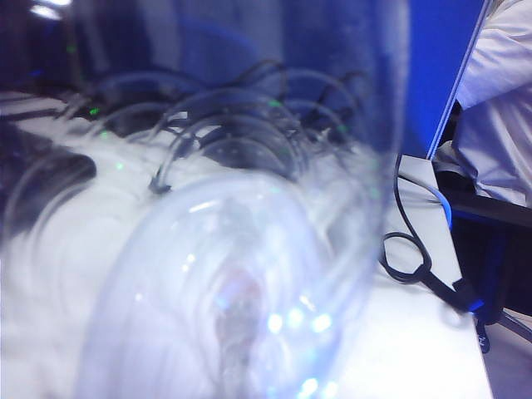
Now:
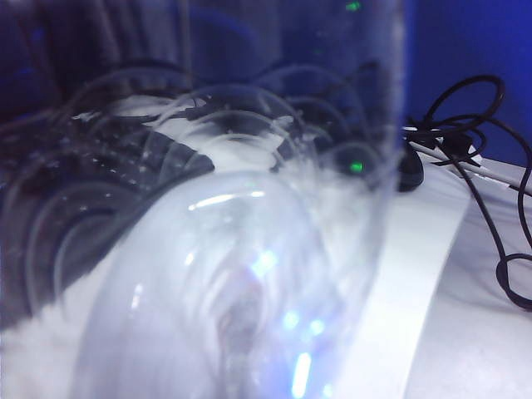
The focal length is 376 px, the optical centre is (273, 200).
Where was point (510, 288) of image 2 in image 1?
[388, 264]
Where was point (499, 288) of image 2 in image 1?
[379, 265]
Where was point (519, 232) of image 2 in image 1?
[398, 213]
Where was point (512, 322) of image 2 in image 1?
[391, 295]
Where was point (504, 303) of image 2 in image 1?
[384, 279]
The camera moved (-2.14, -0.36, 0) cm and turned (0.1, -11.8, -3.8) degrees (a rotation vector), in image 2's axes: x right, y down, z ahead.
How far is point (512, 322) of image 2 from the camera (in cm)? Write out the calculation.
In image 1: (391, 295)
Lens distortion: small
With the camera's turn undone = (391, 295) rotated by (-0.1, 11.8, 3.8) degrees = (476, 315)
Disparity in x = 476 − 512 = -36 px
Pixels from centre = 476 − 273 = 203 px
Depth = (focal length × move right − pixels from centre × move ahead) ÷ disparity = (376 × (-2.14) − 203 × 0) ÷ (-36) = (-804.64 − 0) ÷ (-36) = -804.64 ÷ (-36) = 22.4 cm
